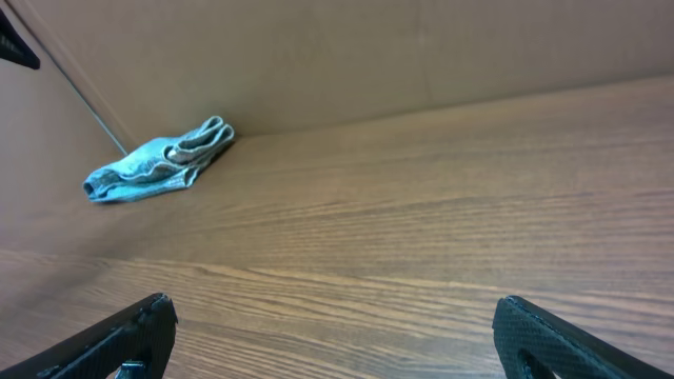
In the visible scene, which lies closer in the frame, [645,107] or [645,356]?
[645,356]

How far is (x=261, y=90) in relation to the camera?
0.688 m

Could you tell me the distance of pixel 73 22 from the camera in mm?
727

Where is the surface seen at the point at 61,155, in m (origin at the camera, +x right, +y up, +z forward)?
(-0.723, 0.087, 0.898)

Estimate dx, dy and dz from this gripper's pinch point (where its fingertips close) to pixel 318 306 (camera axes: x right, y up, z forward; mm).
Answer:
(-14, -74, 218)

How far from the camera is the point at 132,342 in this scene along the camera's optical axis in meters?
0.076

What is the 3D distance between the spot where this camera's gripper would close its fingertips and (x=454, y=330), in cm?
19.8

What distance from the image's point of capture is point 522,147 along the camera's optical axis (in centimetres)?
42.1

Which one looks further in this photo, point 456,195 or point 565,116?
point 565,116

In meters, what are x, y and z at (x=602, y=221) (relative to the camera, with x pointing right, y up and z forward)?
(0.234, -0.029, 0.294)

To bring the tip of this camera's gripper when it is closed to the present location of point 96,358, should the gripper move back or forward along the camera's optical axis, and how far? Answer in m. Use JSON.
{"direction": "back", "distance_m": 0.030}

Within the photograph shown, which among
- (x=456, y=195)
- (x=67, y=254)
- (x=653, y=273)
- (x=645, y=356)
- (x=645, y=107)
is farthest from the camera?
(x=67, y=254)

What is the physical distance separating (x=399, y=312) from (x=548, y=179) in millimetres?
220

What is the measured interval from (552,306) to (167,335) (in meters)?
0.259

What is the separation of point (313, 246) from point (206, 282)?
0.130 meters

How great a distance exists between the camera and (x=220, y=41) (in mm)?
644

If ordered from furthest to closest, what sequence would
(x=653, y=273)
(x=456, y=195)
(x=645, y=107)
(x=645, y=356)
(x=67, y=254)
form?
(x=67, y=254)
(x=645, y=107)
(x=456, y=195)
(x=653, y=273)
(x=645, y=356)

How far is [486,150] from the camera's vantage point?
442 millimetres

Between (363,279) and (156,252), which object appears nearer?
(363,279)

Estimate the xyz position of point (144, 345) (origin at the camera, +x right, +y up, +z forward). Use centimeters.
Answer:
(-4.5, -3.8, 8.1)

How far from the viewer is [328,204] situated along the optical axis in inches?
17.67

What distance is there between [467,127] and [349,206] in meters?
0.224

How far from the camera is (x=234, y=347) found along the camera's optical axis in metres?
0.303

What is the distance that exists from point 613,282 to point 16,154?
1140 mm

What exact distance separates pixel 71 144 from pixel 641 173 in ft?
3.843

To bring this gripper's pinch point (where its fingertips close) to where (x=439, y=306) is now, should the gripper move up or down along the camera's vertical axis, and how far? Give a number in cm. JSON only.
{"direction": "down", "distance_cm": 6.1}

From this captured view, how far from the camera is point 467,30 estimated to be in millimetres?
503
